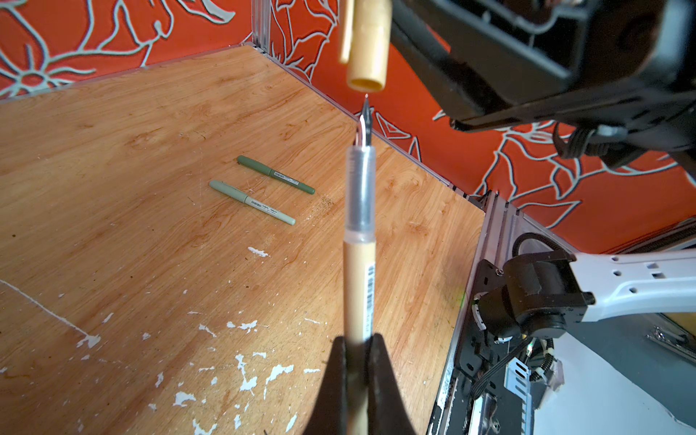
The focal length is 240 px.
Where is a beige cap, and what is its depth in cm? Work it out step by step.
Pixel: (367, 45)
Edge pixels: (339, 45), (389, 46)
Size in pixels = √((389 − 339)² + (46 − 45)²) = 50 px
Real size ≈ 1.6 cm
Depth = focal length × real size / size in pixels = 240 × 1.6 / 50 = 7.7 cm
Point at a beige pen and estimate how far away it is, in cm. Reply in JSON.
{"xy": [360, 286], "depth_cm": 8.3}
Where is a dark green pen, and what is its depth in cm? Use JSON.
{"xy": [276, 175], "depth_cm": 41.7}
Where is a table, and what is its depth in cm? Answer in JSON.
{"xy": [112, 169], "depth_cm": 34.5}
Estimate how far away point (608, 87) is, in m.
0.070
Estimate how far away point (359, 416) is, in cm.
6.1
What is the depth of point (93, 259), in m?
0.281
